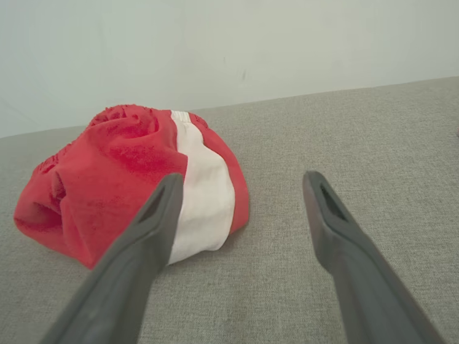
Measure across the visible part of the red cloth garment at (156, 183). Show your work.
True span: about 15.3 cm
Edges: (22, 191), (243, 178)
Span in the image = sqrt((243 - 22)^2 + (191 - 178)^2) = 221 px
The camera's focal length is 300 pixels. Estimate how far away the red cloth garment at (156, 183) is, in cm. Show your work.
Distance = focal length * true span / span in the image = 300 * 15.3 / 221 = 20.8 cm
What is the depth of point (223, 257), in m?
0.206
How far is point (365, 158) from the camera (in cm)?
26.6
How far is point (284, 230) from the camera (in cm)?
21.6
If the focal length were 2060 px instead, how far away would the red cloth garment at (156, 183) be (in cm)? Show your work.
Distance = focal length * true span / span in the image = 2060 * 15.3 / 221 = 142.6 cm
